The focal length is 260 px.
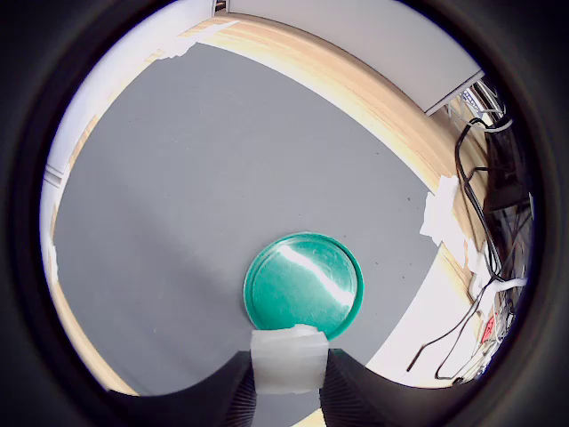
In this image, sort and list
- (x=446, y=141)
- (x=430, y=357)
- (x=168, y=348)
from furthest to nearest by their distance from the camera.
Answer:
(x=446, y=141), (x=430, y=357), (x=168, y=348)

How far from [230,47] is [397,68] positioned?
0.620ft

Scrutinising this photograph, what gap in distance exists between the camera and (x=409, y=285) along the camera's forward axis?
188 millimetres

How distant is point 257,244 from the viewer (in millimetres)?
178

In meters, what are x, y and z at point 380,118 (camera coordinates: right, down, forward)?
(0.090, -0.098, 0.207)

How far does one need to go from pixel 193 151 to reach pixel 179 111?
0.163ft

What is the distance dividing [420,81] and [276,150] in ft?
0.595

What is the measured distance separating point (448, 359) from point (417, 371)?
0.073 m

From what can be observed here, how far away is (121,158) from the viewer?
0.562 ft

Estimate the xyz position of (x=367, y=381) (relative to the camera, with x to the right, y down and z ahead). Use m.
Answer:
(0.021, 0.043, 0.048)

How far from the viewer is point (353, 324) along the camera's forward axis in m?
0.177

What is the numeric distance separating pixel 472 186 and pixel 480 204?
0.030m

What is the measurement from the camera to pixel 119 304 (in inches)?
6.05

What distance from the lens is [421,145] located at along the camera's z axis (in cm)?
21.0

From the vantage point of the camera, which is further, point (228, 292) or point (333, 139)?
point (333, 139)

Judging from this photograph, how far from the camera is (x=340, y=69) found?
211mm

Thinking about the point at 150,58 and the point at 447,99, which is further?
the point at 150,58

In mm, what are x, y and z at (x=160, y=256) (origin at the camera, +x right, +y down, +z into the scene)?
(-96, 27, 167)

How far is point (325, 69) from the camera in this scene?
0.209m

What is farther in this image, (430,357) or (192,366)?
(430,357)

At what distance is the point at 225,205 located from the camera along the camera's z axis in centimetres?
17.8

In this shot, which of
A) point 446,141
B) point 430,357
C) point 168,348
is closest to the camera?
point 168,348

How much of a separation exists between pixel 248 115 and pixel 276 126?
0.027m
